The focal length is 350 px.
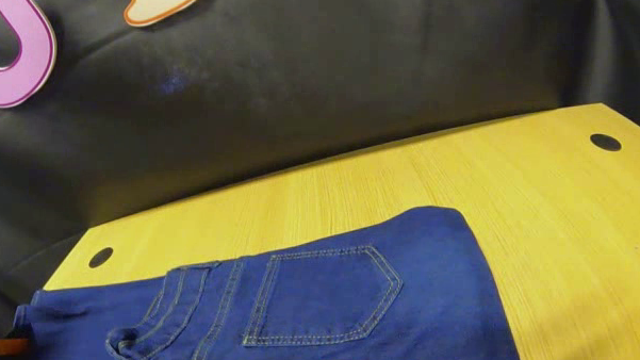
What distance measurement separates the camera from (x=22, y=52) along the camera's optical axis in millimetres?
370

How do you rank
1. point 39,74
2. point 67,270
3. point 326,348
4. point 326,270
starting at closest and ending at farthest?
point 326,348, point 326,270, point 39,74, point 67,270

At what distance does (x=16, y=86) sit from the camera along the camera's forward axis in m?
0.404

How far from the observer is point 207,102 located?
48.8 centimetres

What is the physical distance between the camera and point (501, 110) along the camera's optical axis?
506 mm

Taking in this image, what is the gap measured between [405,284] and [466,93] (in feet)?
1.243

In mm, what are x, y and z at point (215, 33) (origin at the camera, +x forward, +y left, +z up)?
(432, 131, 244)

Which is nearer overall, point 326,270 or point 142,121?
point 326,270

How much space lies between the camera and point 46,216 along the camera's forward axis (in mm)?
560

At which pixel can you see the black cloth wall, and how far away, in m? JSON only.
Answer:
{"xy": [233, 91], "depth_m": 0.482}

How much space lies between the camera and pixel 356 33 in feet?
1.465

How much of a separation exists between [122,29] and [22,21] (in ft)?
0.623

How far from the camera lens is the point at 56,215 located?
56.4 cm

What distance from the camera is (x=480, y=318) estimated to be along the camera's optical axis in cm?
21.0

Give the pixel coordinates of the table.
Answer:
[595,272]

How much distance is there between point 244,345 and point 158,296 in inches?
6.27

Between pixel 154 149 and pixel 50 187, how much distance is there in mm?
265

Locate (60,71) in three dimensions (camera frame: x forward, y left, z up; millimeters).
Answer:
(414, 398, 228)

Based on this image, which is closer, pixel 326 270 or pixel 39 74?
pixel 326 270
